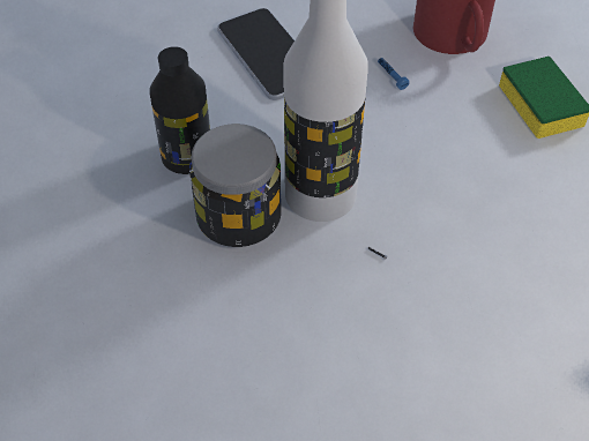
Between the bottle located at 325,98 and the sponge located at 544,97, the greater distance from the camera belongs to the sponge.
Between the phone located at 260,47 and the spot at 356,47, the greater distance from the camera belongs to the phone located at 260,47.
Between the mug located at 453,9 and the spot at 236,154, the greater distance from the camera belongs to the mug located at 453,9.
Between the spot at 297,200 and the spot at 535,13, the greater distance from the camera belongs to the spot at 535,13.
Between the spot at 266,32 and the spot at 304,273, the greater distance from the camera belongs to the spot at 266,32.
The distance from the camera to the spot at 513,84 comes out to 97 centimetres.
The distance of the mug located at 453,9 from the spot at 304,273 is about 37 centimetres.
